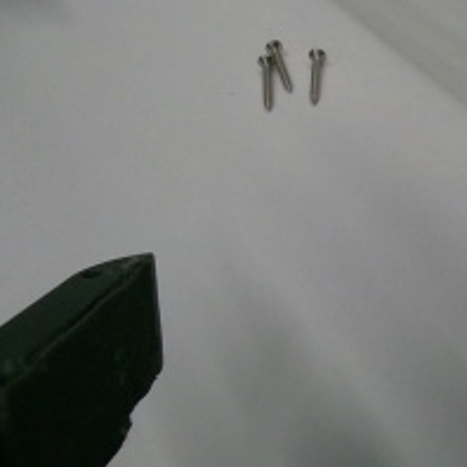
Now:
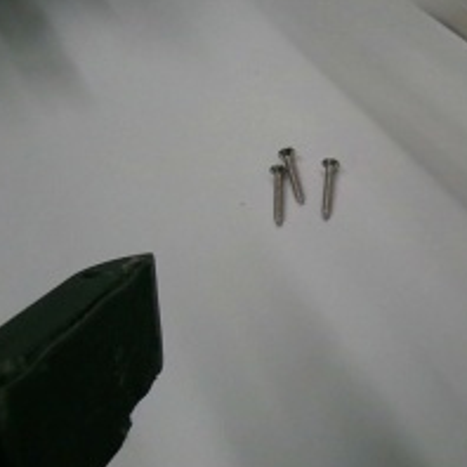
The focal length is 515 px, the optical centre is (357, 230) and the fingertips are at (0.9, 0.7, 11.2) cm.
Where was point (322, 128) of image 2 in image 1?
[307, 26]
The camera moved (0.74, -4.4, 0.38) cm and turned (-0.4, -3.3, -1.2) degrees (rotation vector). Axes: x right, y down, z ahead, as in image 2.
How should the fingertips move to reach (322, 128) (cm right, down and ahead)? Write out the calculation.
Same point in image 1: (307, 26)
Lens distortion: small
Without the rotation = (307, 26) rotated by (0.4, 3.3, 1.2) degrees = (341, 22)
Disparity in y = 22 - 128 = -106 px
Pixels from centre = 22 - 230 = -208 px
Depth = (focal length * move down - pixels from centre * move ahead) / disparity = (515 * (-4.4) - (-208) * 0.38) / (-106) = (-2266 - (-79.04)) / (-106) = -2186.96 / (-106) = 20.6 cm
Right of the camera = (x - centre x) * depth / focal length = (322 - 357) * 20.6 / 515 = -1.4 cm
Down from the camera = (y - centre y) * depth / focal length = (128 - 230) * 20.6 / 515 = -4.1 cm
From the fingertips = (right, down, depth) - fingertips = (-1.4, -4.1, 20.6) - (0.9, 0.7, 11.2) = (-2.3, -4.8, 9.4) cm
Between the fingers? no
